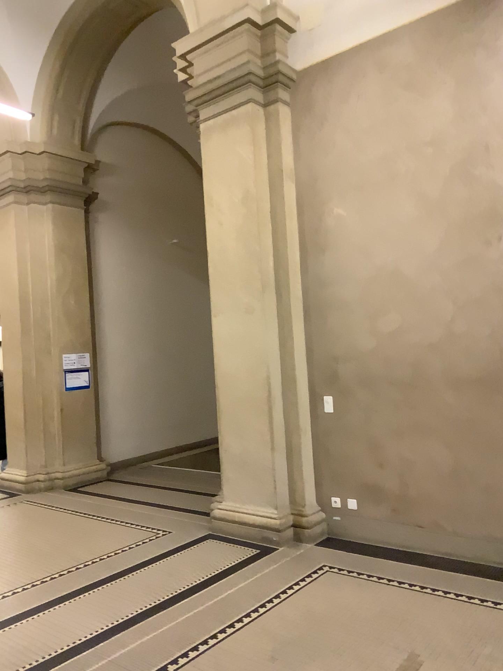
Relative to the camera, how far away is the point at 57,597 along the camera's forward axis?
3.87 meters

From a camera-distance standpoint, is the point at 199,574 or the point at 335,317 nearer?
the point at 199,574

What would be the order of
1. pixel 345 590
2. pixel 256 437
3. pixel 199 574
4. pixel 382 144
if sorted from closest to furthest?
pixel 345 590 → pixel 199 574 → pixel 382 144 → pixel 256 437

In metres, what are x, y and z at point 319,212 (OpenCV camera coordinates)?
(0.62, -1.04, 4.99)

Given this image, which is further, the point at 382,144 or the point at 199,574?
the point at 382,144

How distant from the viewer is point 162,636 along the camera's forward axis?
326 centimetres

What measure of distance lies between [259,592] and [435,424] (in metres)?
1.83

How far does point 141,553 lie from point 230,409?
140cm

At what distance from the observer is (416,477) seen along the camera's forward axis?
4457mm

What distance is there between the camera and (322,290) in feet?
16.3

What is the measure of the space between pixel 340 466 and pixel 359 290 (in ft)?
5.07

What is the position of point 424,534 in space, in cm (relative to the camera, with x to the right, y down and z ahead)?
(137, 163, 439)

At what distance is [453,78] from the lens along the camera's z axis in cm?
422

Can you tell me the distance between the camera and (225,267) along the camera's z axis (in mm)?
4957

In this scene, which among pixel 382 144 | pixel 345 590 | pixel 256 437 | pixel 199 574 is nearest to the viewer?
pixel 345 590

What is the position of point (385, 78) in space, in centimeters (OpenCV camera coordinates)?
(111, -206, 460)

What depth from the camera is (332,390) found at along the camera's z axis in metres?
4.94

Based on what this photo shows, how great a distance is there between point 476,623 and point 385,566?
3.19ft

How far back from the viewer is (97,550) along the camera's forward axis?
4734 mm

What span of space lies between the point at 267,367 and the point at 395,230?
160 cm

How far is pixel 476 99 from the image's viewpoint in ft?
13.5

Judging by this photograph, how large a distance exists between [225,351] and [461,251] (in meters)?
2.10

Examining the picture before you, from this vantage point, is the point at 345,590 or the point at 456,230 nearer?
the point at 345,590
